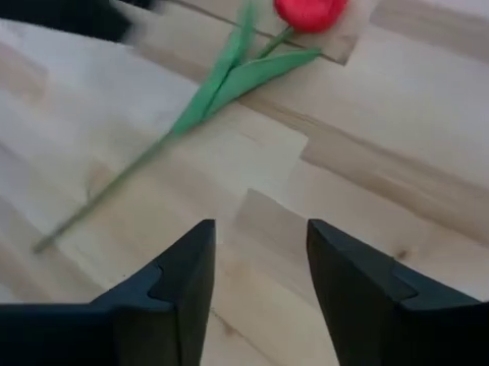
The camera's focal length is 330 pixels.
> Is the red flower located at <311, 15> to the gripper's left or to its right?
right
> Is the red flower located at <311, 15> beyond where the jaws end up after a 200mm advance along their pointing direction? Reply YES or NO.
NO
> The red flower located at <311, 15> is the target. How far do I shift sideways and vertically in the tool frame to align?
30mm to the right, 78mm up
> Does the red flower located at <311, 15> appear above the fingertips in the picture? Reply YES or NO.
YES
